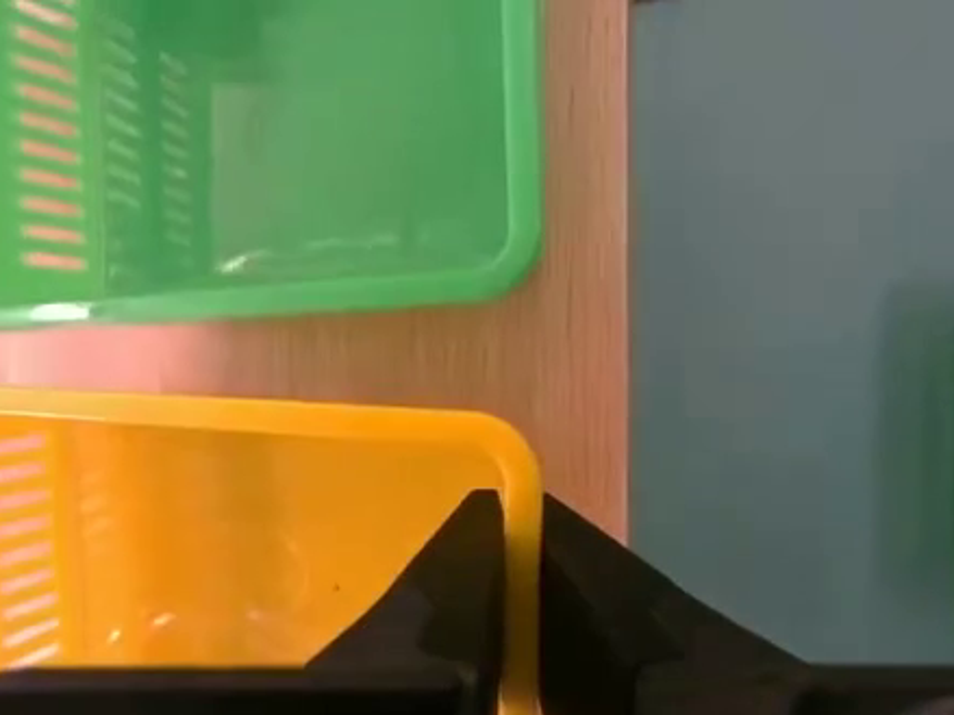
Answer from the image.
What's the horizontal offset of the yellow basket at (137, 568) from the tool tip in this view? left by 3.9 inches
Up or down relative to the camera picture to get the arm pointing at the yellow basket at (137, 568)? down
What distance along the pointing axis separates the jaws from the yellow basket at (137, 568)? 3.0 inches
